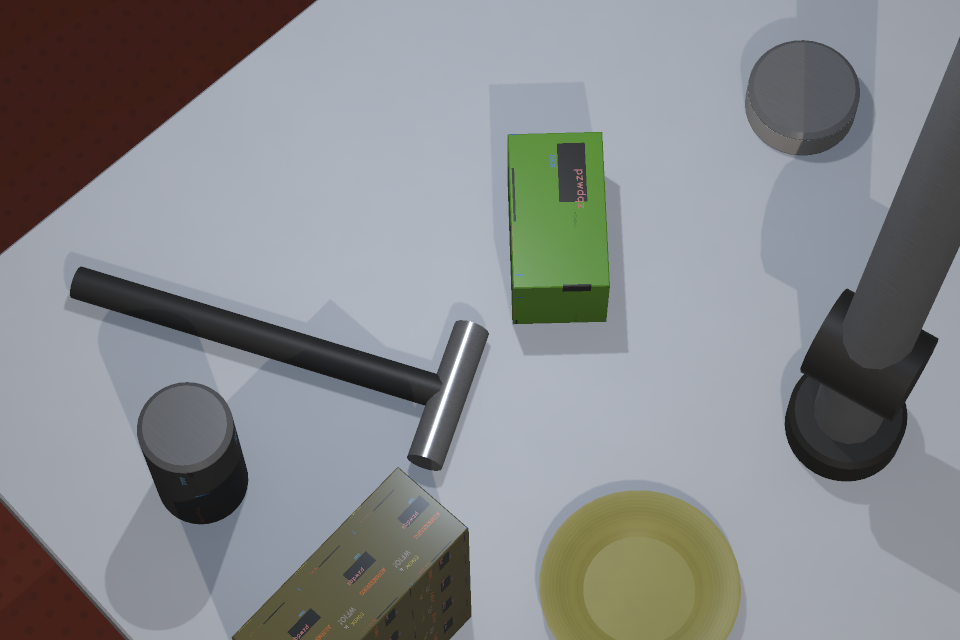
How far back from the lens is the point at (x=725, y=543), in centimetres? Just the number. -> 182
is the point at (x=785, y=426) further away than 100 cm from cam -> Yes.
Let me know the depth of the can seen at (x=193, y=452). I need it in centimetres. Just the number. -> 174
